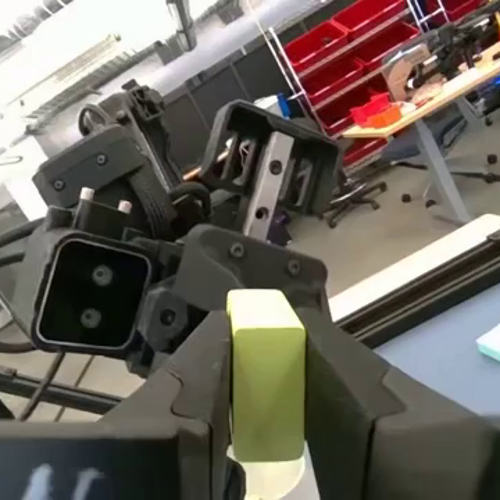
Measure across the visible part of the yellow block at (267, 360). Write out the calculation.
Physical span ≈ 3.7 cm
Edges: (265, 290), (270, 459)
Span in pixels = √((270 - 265)² + (459 - 290)²) = 169 px
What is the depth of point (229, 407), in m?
0.087
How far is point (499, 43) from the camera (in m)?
2.212
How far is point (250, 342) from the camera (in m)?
0.088
